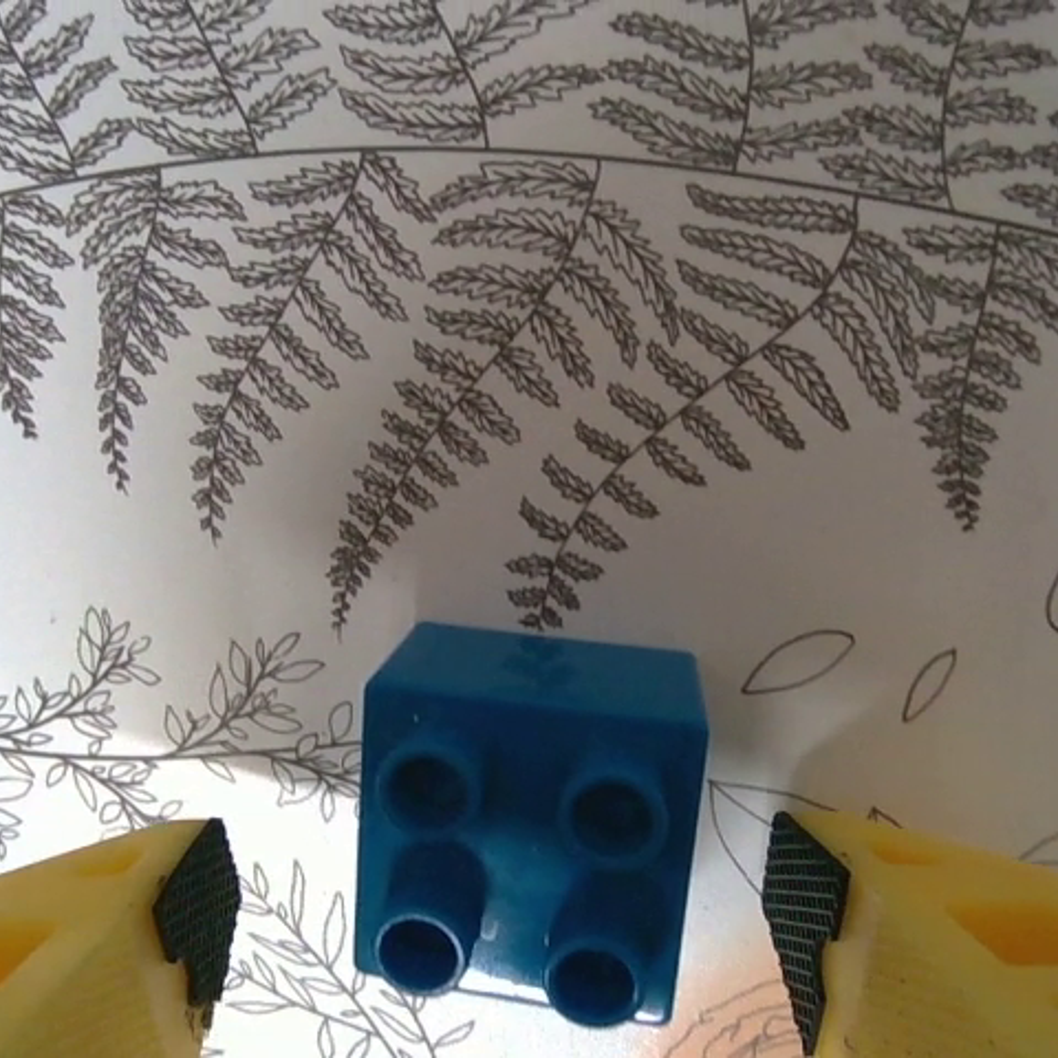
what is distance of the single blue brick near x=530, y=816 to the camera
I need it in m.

That's 0.078 m.

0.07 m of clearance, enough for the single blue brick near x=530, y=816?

Yes

